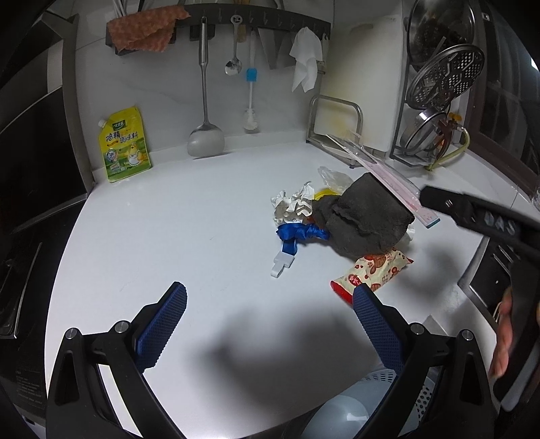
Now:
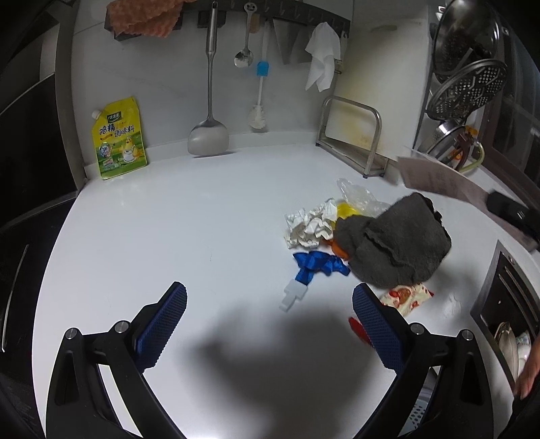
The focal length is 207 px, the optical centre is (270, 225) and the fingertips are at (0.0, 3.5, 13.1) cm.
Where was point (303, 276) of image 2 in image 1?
[289, 247]
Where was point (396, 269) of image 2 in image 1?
[364, 238]
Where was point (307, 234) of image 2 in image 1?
[289, 212]
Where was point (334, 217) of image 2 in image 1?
[312, 197]
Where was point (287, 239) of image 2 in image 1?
[275, 219]
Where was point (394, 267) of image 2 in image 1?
[362, 237]
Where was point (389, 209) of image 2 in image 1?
[351, 185]
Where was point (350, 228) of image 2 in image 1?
[321, 207]
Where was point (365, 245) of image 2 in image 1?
[332, 220]
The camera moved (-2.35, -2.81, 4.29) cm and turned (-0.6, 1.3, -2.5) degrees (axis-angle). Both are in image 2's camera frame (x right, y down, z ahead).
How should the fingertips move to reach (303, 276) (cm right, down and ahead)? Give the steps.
Match in image 1: (289, 247)
Lens distortion: small
Without the rotation = (289, 247) rotated by (0.6, -1.3, 2.5) degrees = (283, 245)
Shift in y = 245 − 276 = -31 px
Pixels from centre = 245 − 225 = 20 px
Depth = (focal length × move down − pixels from centre × move ahead) / shift = (207 × (-2.81) − 20 × 4.29) / (-31) = (-581.67 − 85.8) / (-31) = -667.47 / (-31) = 21.5 cm
Right of the camera ≈ 3.6 cm
Down from the camera ≈ 5.4 cm
Offset = (right, down, depth) − fingertips = (3.6, 5.4, 21.5) − (0.0, 3.5, 13.1) = (3.6, 1.9, 8.4) cm
Between the fingers? no
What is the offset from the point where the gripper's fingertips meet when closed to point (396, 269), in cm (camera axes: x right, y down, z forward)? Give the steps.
Match in image 1: (364, 238)
Lens distortion: too large to triangulate
Estimated depth ≈ 18.1 cm
Right of the camera ≈ 13.0 cm
Down from the camera ≈ 4.5 cm
Offset = (right, down, depth) − fingertips = (13.0, 4.5, 18.1) − (0.0, 3.5, 13.1) = (13.0, 1.0, 5.0) cm
Between the fingers? no
